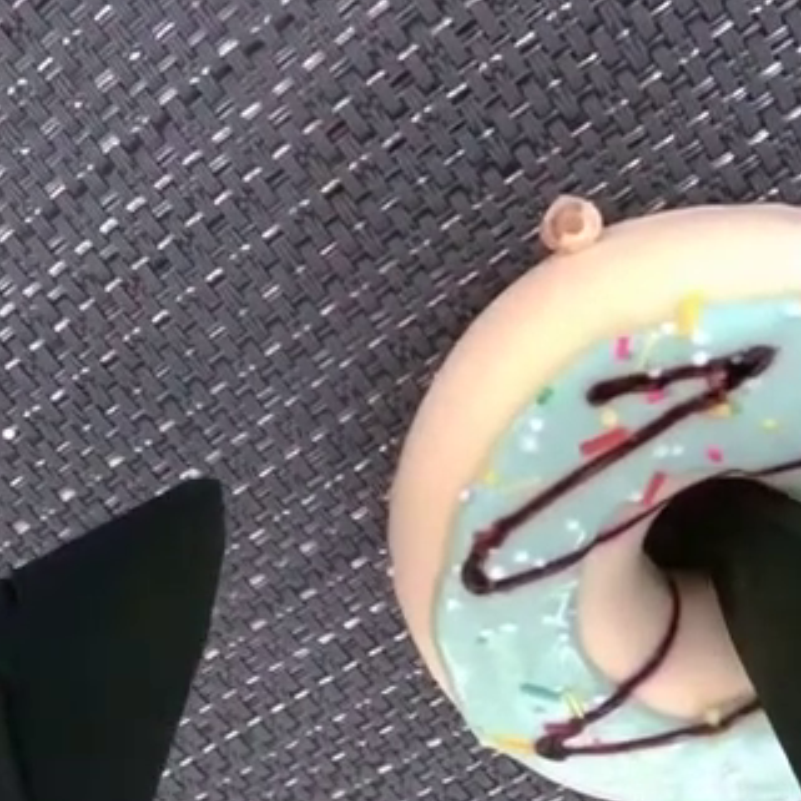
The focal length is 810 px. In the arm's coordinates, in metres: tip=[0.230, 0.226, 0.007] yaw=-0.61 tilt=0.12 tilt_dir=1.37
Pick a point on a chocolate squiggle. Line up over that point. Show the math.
Chocolate squiggle: at (749, 370)
Going straight down, the gripper lands at: (470, 517)
Error right in the image: about 0.029 m
Error up in the image: about 0.025 m
Image right, in the arm's axes = (cos(yaw), sin(yaw)) = (cos(-0.61), sin(-0.61)) = (0.820, -0.573)
Image up, in the arm's axes = (-sin(yaw), cos(yaw)) = (0.573, 0.820)
Move = error right * image right + error up * image up = 0.029 * (0.820, -0.573) + 0.025 * (0.573, 0.820) = (0.038, 0.004) m
Goal = tip + move = (0.230, 0.226) + (0.038, 0.004) = (0.268, 0.230) m
Distance to move = sqrt(0.038^2 + 0.004^2) = 0.038 m
Lined up to begin with (within 0.02 m)? 0.038 >= 0.02, so no
